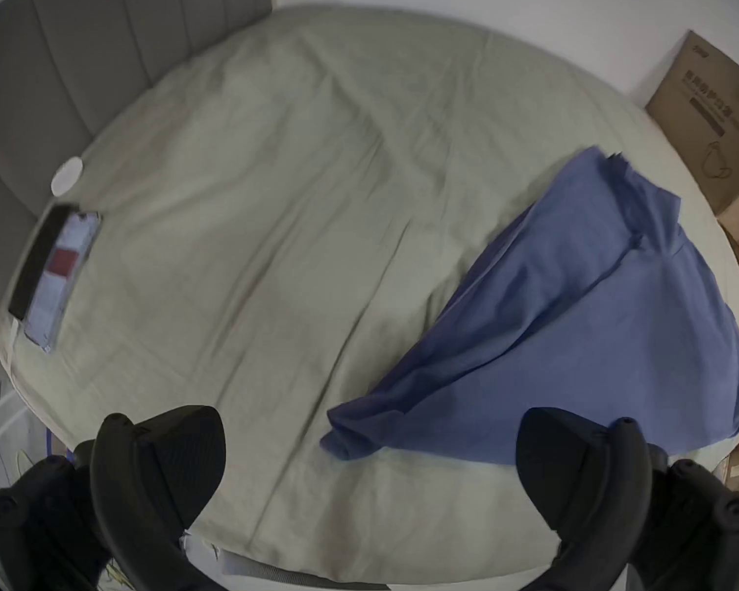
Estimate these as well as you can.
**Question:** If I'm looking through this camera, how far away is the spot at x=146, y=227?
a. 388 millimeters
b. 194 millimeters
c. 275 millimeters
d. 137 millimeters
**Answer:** b

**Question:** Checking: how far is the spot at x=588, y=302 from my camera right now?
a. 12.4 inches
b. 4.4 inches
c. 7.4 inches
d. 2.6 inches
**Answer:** c

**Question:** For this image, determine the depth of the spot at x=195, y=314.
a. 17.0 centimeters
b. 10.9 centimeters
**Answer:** a

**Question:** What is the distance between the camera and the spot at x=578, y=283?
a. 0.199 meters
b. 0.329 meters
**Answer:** a

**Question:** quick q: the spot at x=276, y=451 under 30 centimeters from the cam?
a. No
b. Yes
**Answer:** b

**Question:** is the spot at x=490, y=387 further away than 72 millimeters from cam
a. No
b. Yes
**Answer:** b

